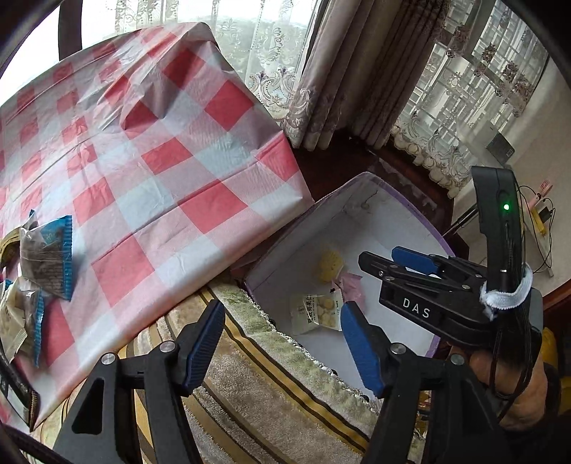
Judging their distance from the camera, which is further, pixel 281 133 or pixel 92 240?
pixel 281 133

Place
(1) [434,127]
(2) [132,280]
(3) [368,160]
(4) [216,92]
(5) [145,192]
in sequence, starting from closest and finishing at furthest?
(2) [132,280], (5) [145,192], (4) [216,92], (1) [434,127], (3) [368,160]

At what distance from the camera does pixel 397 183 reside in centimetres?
153.5

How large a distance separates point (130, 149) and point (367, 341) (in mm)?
342

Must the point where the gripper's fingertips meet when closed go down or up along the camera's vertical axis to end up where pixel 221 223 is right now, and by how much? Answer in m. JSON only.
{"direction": "up", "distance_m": 0.057}

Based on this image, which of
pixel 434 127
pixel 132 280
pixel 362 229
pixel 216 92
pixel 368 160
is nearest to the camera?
pixel 132 280

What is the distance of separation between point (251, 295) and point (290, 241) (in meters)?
0.116

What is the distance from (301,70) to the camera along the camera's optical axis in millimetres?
859

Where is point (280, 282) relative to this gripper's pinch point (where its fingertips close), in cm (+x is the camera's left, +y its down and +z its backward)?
(0.1, 2.0, -21.2)

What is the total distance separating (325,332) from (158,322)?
0.816 ft

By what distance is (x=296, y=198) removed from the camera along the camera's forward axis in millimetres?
242

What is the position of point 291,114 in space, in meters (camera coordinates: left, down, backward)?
(-0.050, -0.707, -1.025)

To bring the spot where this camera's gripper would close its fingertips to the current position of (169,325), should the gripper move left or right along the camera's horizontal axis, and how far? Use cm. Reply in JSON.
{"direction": "left", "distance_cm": 8.2}

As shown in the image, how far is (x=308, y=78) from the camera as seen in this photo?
2.649ft

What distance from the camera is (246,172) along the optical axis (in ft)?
0.818

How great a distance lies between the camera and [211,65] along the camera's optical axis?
21.9 cm

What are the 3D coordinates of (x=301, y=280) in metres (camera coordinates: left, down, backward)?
(-0.031, 0.053, -0.349)

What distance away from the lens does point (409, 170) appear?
4.911 ft

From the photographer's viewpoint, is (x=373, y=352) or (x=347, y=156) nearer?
(x=373, y=352)

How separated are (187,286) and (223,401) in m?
0.101

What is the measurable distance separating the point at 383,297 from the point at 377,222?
314 mm

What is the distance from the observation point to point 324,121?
100.8 cm

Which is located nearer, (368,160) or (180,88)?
(180,88)

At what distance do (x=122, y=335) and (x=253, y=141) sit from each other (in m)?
0.258

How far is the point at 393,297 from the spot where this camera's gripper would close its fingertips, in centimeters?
7.5

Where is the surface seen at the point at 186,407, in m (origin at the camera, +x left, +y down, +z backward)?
(0.053, 0.089, -0.091)

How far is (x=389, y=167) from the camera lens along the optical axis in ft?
5.266
